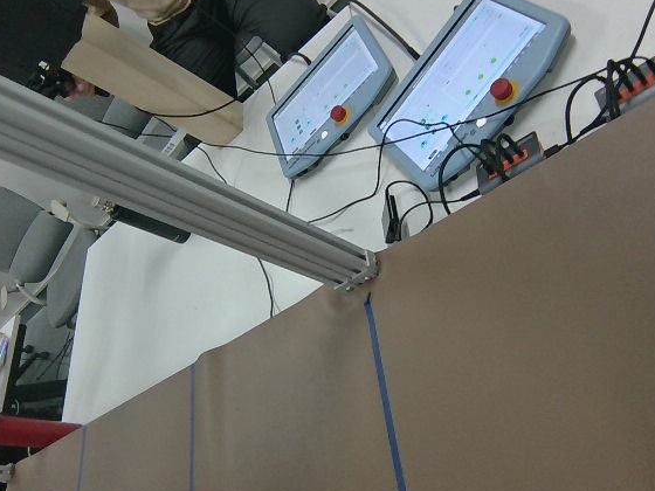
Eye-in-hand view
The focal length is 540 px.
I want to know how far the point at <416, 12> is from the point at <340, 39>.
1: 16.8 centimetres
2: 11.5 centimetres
1
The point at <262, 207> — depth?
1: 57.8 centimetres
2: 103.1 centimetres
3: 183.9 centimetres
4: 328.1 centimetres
1
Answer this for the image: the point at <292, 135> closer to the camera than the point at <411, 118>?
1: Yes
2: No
2
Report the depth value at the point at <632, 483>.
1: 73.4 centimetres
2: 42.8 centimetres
2
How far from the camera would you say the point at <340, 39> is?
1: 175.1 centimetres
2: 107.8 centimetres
2
